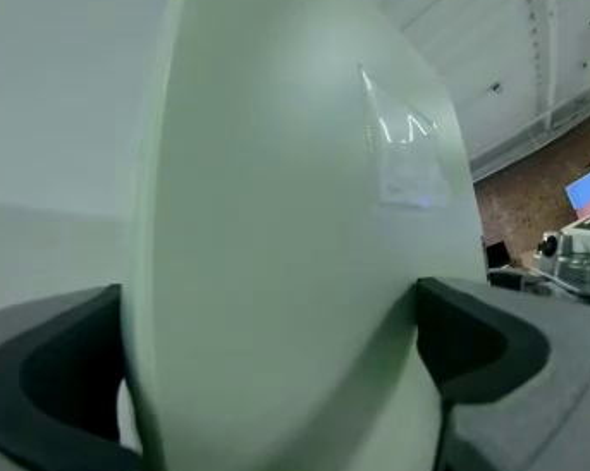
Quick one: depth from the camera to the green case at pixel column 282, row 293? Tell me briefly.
Somewhere near 9.4 cm.
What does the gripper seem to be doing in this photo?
It seems to be gripping or handling a smooth, pale green object.
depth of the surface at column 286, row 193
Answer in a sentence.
It's 9.6 cm away.
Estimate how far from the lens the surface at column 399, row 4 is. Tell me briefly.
About 131.6 cm.
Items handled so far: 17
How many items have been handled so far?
17 items
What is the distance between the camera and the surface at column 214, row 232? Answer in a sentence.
Its depth is about 8.0 cm.
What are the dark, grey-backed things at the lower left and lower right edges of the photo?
The gripper's fingers
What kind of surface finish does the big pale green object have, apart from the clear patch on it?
Smooth and plain
